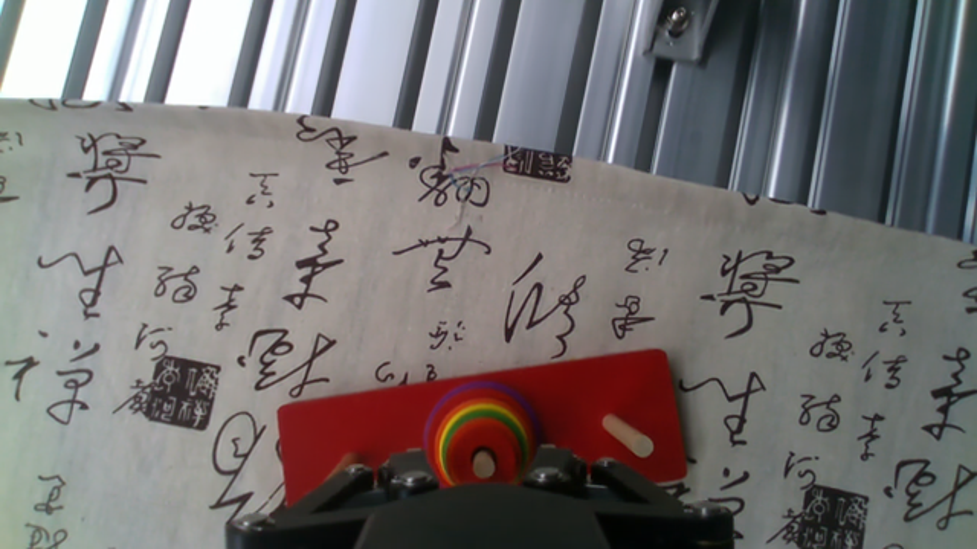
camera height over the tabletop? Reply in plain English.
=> The camera is at 326 mm.
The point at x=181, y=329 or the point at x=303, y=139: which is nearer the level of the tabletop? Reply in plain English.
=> The point at x=181, y=329 is lower.
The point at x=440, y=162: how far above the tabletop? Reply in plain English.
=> It's 16 mm up.
